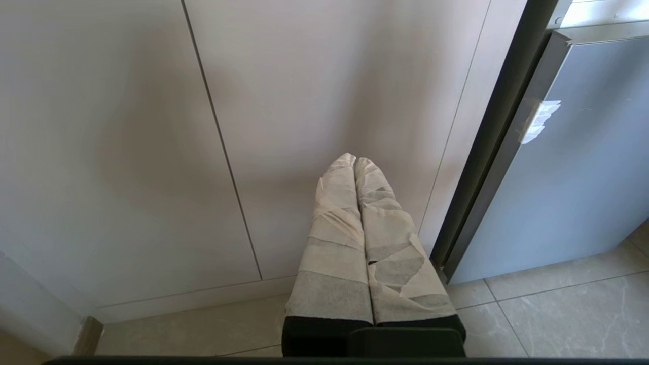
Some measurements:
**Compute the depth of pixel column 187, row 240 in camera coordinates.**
76.7 cm.

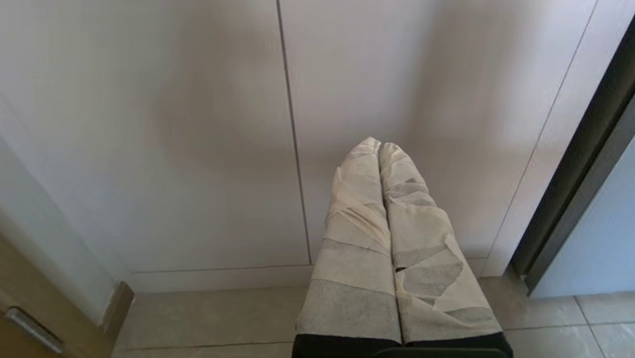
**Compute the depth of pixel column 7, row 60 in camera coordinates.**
59.4 cm.

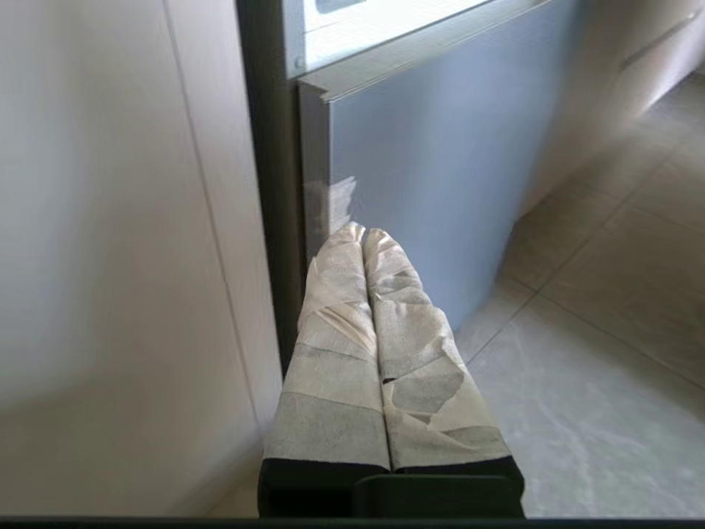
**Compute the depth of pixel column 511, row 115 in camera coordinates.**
80.8 cm.

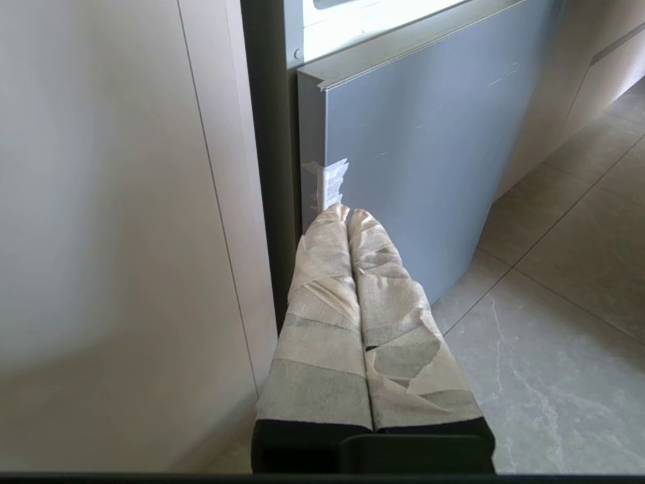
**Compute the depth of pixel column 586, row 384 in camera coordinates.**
110.6 cm.

